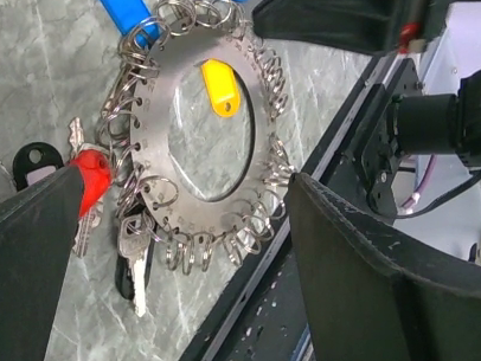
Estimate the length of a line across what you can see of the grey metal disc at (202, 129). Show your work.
True span ~ 12.4 cm
Edge pixels: (197, 233), (207, 28)
Span in the image = sqrt((207 - 197)**2 + (233 - 28)**2) = 205 px
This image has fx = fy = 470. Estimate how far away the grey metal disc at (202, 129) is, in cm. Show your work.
Depth = focal length * true span / span in the image = 470 * 12.4 / 205 = 28.4 cm
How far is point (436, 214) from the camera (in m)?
0.61
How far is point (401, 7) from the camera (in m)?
0.24
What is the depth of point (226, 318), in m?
0.29
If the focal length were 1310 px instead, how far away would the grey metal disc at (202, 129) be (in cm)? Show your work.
Depth = focal length * true span / span in the image = 1310 * 12.4 / 205 = 79.2 cm
